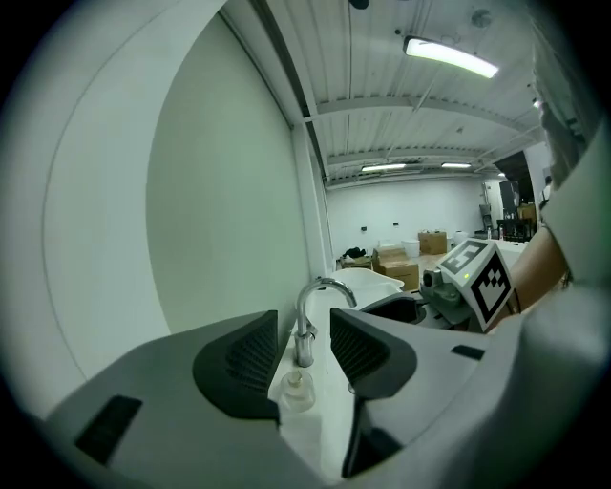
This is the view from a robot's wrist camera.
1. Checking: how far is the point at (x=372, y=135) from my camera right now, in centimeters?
231 centimeters
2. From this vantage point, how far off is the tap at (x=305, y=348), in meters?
0.32 meters
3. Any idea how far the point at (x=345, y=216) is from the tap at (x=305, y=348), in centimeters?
492 centimeters
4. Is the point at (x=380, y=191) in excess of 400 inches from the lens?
no
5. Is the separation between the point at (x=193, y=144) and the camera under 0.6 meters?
yes
